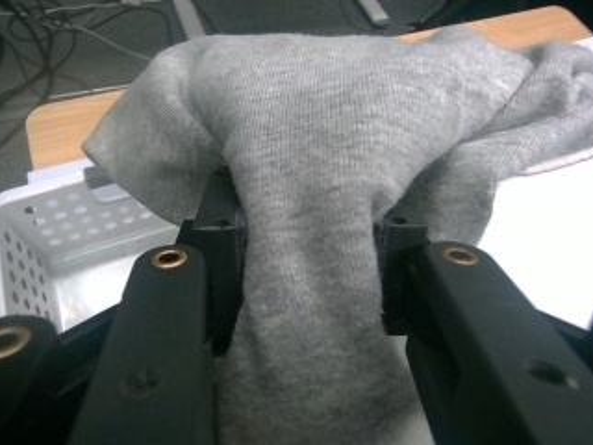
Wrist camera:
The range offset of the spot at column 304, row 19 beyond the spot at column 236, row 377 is fifty-nine inches.
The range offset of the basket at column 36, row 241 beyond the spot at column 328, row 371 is nine inches.
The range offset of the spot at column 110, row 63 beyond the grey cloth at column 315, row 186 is forty-nine inches.
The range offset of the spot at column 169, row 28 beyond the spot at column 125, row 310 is fifty-four inches.
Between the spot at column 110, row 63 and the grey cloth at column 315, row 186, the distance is fifty-eight inches.
